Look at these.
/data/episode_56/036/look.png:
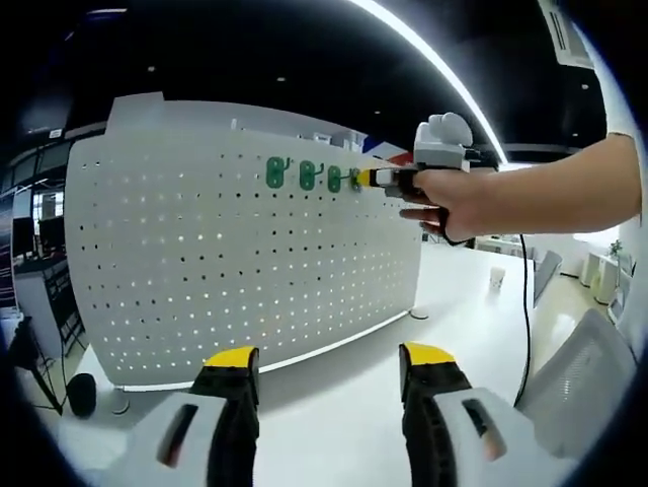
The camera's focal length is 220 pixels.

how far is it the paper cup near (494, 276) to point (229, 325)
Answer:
Straight line: 0.896 meters.
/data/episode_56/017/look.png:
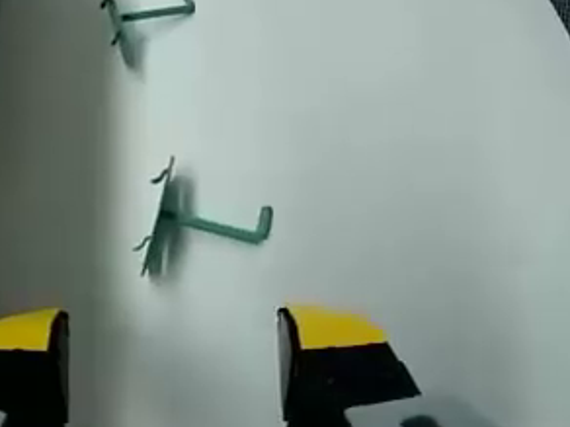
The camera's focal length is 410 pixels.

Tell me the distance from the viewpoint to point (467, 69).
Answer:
I'd say 0.182 meters.
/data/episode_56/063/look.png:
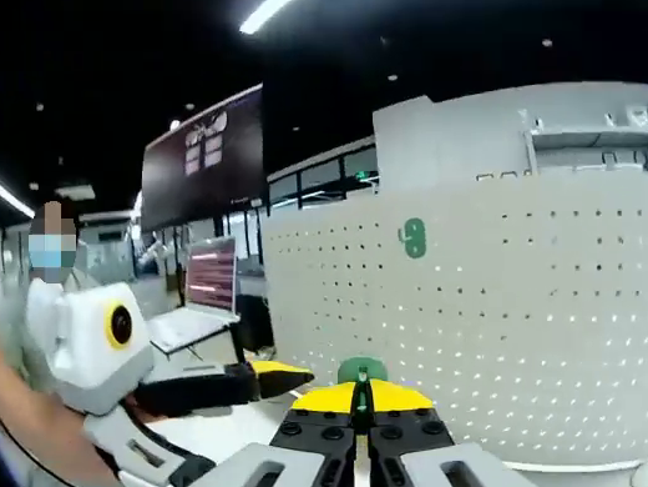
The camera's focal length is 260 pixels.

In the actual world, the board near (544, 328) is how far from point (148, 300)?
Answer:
4.375 meters
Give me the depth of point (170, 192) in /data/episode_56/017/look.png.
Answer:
That's 0.156 meters.
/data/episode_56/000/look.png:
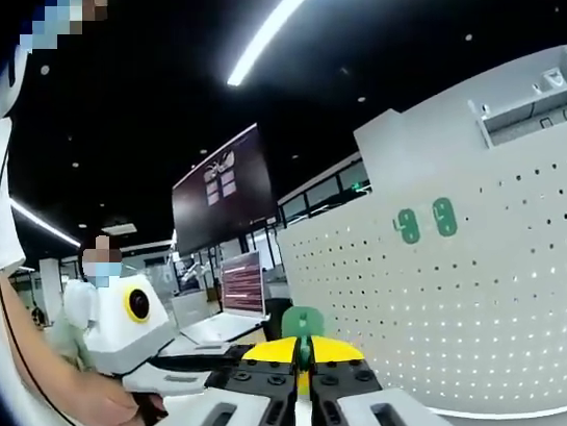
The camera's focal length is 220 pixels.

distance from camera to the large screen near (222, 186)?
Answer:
Roughly 0.784 meters from the viewpoint.
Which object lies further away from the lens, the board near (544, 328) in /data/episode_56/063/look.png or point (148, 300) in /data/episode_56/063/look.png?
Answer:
Point (148, 300) in /data/episode_56/063/look.png, by depth.
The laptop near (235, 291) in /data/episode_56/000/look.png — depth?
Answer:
The laptop near (235, 291) in /data/episode_56/000/look.png sits about 0.860 meters away.
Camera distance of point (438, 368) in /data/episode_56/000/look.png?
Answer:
Roughly 0.191 meters.
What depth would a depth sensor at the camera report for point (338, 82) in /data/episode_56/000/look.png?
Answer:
Somewhere near 2.148 meters.
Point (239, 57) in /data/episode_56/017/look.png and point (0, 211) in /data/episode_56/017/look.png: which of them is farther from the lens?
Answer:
Point (239, 57) in /data/episode_56/017/look.png is further.
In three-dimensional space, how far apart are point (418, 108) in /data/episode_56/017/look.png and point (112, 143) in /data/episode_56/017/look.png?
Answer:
approx 0.134 meters
